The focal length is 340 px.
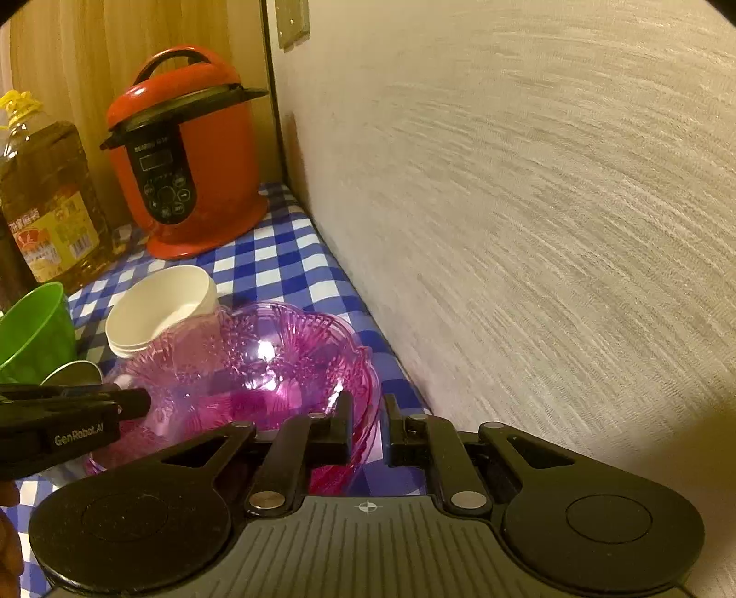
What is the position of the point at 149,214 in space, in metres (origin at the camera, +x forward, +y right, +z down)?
(0.363, -0.278, -0.133)

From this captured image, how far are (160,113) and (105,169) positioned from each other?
28.8 cm

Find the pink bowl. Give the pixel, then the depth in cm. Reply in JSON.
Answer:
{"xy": [258, 363], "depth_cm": 24.9}

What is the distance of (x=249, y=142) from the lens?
40.2 centimetres

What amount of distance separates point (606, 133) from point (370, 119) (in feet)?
0.538

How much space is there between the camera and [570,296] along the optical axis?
0.302 ft

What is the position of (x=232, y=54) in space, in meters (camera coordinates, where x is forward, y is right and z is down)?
(0.430, -0.233, -0.457)

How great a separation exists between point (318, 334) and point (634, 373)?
0.191 meters

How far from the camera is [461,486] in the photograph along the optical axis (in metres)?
0.060

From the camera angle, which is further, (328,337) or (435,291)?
(328,337)

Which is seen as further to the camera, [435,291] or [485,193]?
[435,291]

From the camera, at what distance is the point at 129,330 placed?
279mm

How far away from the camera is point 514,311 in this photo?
0.122 meters

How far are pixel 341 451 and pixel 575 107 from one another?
0.112 m

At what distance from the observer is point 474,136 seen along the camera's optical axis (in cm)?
11.0

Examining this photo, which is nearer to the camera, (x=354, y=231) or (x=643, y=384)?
(x=643, y=384)

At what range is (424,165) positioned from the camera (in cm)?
15.2

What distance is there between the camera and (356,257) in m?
0.319
